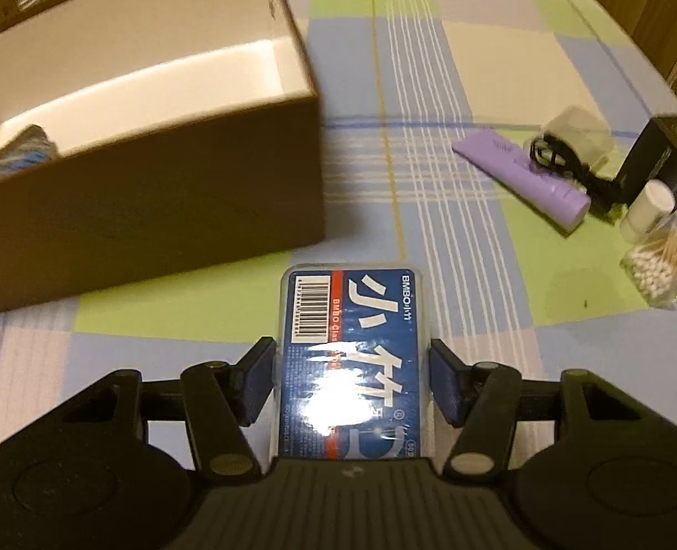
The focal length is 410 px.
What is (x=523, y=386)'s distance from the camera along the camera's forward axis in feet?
0.31

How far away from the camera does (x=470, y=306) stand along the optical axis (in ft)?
0.77

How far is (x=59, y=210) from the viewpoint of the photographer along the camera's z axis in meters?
0.17

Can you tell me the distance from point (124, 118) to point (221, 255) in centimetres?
18.8

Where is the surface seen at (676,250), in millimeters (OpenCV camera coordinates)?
(247, -13, 226)

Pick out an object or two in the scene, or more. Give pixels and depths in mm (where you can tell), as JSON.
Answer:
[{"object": "black cable", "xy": [567, 162]}, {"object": "purple tube", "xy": [523, 178], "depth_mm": 258}, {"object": "open brown cardboard box", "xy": [143, 195], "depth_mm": 175}, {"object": "tabletop", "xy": [479, 57], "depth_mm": 347}, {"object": "flat blue case", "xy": [352, 366], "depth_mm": 135}, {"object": "small white bottle", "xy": [650, 211], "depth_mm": 220}]

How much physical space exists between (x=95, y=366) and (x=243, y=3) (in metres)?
0.32

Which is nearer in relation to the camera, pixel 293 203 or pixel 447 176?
pixel 293 203

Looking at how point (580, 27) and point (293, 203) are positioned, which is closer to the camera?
point (293, 203)

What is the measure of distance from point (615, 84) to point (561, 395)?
43.0cm

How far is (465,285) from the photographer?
241 millimetres

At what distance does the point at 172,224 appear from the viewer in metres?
0.20

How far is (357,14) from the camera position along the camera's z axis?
0.38 meters

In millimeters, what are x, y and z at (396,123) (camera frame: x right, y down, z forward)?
(45, -118, 303)

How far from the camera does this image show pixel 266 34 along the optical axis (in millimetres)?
346

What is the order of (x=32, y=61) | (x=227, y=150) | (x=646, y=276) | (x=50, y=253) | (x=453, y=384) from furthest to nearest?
(x=32, y=61) → (x=646, y=276) → (x=50, y=253) → (x=227, y=150) → (x=453, y=384)

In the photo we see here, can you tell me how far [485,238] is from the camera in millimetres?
256

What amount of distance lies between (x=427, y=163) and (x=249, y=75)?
180mm
